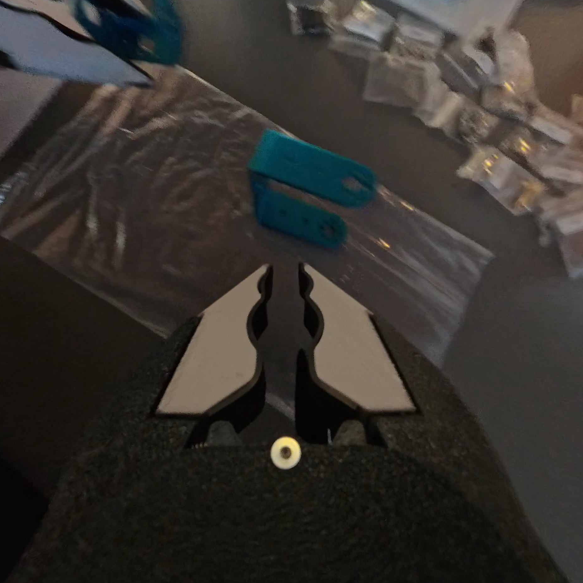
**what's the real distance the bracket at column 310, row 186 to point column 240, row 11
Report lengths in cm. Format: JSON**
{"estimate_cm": 20.7}

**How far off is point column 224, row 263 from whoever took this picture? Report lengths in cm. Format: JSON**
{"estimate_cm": 17.3}

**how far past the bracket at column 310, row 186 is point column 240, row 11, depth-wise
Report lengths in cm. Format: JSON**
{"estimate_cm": 8.4}

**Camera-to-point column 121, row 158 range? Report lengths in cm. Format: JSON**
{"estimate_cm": 18.1}

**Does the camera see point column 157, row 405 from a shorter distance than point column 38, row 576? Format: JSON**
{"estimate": false}

